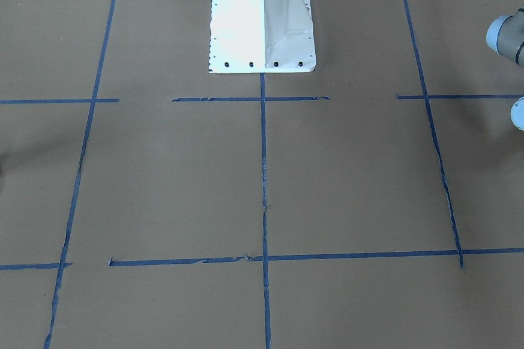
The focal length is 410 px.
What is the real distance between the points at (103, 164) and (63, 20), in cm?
46.1
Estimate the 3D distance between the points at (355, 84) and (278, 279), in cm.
52.4
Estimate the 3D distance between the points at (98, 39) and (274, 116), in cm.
50.6
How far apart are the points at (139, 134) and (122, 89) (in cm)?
14.3
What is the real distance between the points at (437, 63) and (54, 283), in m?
1.02
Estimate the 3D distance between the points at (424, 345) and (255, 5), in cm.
79.8
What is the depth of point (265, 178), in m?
0.91
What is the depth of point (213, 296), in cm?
80.2
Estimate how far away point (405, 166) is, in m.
0.94
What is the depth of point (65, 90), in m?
0.98
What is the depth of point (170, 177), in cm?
89.7
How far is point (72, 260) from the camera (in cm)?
81.7
